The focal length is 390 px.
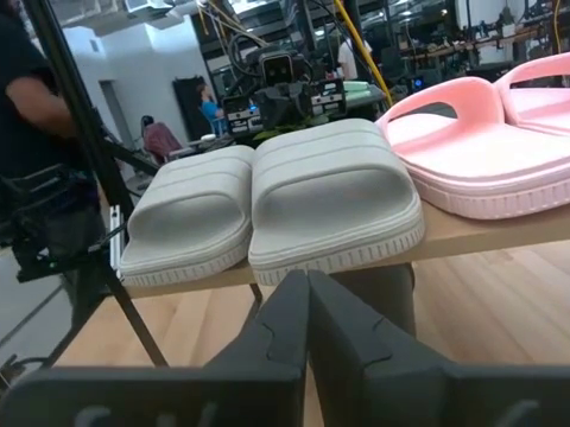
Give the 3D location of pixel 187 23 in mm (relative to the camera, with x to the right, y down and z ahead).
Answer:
(-1318, -2559, 5117)

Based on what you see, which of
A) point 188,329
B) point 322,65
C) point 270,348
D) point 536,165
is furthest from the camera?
point 322,65

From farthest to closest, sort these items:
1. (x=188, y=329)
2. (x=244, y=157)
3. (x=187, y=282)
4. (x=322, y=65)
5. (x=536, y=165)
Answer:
(x=322, y=65) → (x=188, y=329) → (x=244, y=157) → (x=187, y=282) → (x=536, y=165)

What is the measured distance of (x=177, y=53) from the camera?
16.891 ft

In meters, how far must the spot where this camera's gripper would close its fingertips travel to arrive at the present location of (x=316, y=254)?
0.100

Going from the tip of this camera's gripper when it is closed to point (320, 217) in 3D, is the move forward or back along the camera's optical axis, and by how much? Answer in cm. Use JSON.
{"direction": "forward", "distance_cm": 11.7}

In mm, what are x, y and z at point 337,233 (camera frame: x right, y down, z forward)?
(29, 11, 213)

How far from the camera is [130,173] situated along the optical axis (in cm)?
76.5

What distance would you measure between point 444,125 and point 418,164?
0.070 m

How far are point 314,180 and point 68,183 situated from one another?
0.914 m

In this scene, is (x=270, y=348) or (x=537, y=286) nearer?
(x=270, y=348)

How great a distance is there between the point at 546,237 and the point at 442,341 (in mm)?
165

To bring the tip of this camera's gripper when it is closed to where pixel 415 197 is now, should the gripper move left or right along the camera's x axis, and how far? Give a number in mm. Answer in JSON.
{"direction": "right", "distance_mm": 68}

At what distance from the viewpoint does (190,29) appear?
5140 millimetres

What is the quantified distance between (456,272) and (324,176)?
0.924 feet

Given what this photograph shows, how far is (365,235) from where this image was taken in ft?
0.682

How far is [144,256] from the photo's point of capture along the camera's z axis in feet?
0.821

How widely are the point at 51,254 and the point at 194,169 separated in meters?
0.740

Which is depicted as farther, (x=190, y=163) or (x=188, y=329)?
(x=188, y=329)

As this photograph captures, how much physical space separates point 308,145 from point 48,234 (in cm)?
81.7

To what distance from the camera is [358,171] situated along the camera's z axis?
225 mm

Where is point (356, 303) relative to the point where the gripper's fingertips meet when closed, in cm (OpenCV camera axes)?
(0.8, 0.0, -2.8)

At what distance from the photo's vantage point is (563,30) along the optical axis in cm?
415.0

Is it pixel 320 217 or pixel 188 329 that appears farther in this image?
pixel 188 329

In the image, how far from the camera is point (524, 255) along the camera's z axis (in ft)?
1.412

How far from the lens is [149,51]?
5.050 meters

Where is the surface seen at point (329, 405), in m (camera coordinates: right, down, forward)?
(0.009, 0.041, 0.081)
